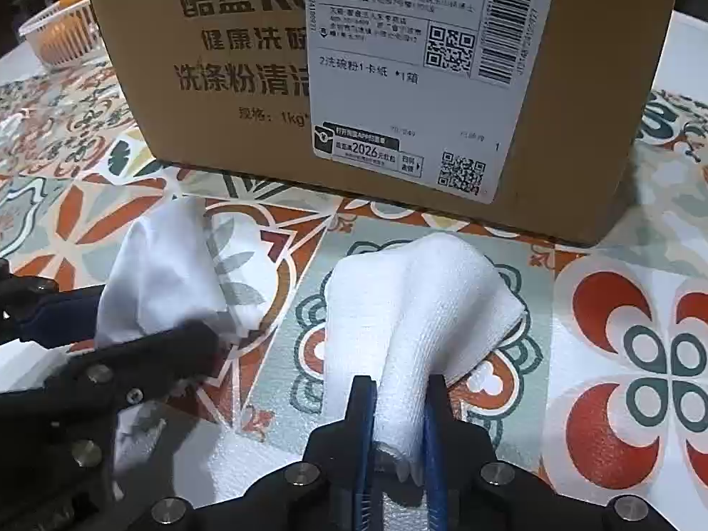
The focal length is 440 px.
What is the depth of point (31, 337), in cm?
10.1
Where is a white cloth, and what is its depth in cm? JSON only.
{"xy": [423, 308], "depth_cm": 12.7}
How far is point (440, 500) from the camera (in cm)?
7.6
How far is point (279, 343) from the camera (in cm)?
14.1
